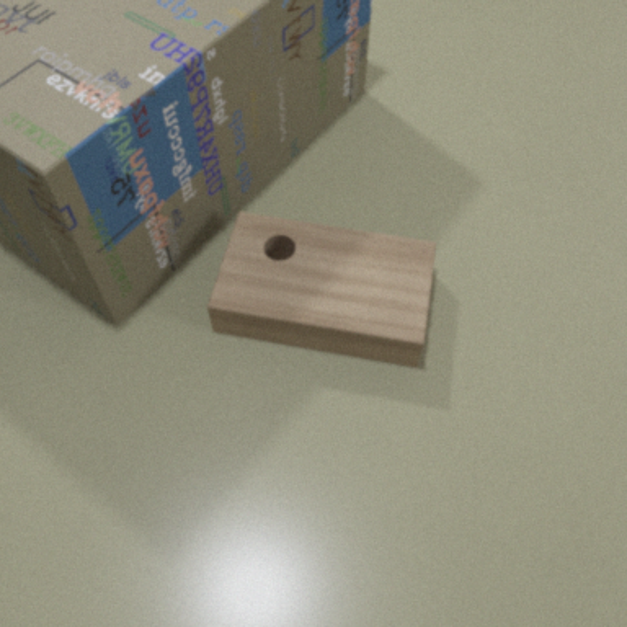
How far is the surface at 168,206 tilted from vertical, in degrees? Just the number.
0

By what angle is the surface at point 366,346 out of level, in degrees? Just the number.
90

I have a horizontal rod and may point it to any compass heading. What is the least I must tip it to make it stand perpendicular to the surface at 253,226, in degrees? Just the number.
90

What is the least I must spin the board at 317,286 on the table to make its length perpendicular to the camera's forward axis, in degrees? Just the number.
11

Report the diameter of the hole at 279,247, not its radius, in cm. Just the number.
1.3

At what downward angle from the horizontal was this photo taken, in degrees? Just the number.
58

